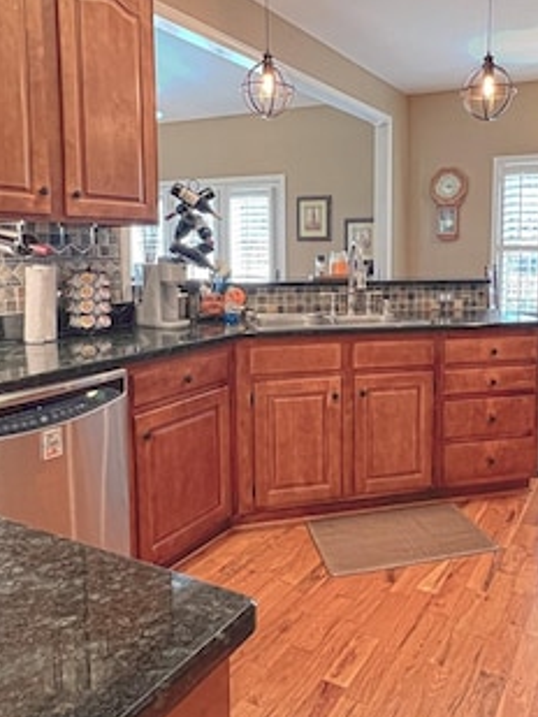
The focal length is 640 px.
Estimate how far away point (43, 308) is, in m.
2.357
